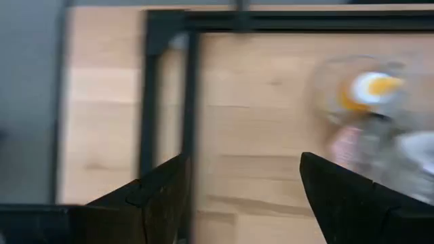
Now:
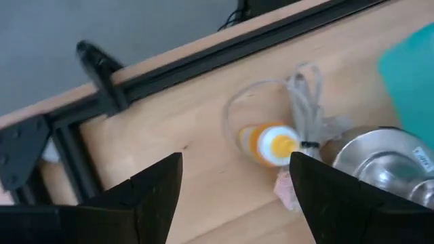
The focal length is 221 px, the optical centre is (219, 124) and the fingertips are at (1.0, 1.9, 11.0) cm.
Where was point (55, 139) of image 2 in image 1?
[186, 34]
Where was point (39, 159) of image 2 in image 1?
[166, 44]
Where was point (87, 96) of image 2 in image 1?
[221, 11]
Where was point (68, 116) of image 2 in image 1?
[200, 21]
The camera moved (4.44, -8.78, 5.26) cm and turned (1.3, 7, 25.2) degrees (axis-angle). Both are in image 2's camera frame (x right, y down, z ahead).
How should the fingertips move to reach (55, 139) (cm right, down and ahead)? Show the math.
In image 1: (186, 34)
Lens distortion: small
Without the rotation = (186, 34) rotated by (-1.3, -7, -25.2) degrees = (123, 66)
Disparity in y = 66 - 139 = -73 px
Pixels from centre = 66 - 124 = -58 px
Depth = (focal length * move down - pixels from centre * move ahead) / disparity = (221 * (-8.78) - (-58) * 5.26) / (-73) = (-1940.38 - (-305.08)) / (-73) = -1635.3 / (-73) = 22.4 cm
Right of the camera: about -16.8 cm
Down from the camera: about 1.6 cm
Offset = (right, down, depth) - fingertips = (-16.8, 1.6, 22.4) - (1.0, 1.9, 11.0) = (-17.8, -0.3, 11.4) cm
If I closed now, would that point be between the fingertips? no
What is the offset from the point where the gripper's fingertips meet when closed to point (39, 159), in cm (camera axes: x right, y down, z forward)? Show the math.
In image 1: (166, 44)
Lens distortion: small
Without the rotation = (166, 44) rotated by (-1.3, -7, -25.2) degrees = (108, 83)
Disparity in y = 83 - 159 = -76 px
Pixels from centre = 83 - 124 = -41 px
Depth = (focal length * move down - pixels from centre * move ahead) / disparity = (221 * (-8.78) - (-41) * 5.26) / (-76) = (-1940.38 - (-215.66)) / (-76) = -1724.72 / (-76) = 22.7 cm
Right of the camera: about -18.7 cm
Down from the camera: about 3.7 cm
Offset = (right, down, depth) - fingertips = (-18.7, 3.7, 22.7) - (1.0, 1.9, 11.0) = (-19.7, 1.8, 11.7) cm
If I closed now, would that point be between the fingertips? no
